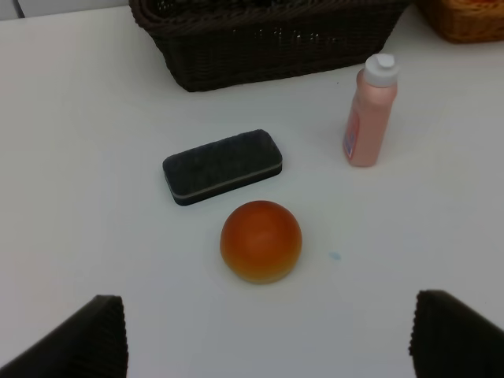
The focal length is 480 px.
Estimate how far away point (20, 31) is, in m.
0.605
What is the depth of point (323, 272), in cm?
41.1
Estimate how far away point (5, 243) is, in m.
0.418
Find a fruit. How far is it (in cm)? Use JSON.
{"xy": [261, 239], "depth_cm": 37.7}
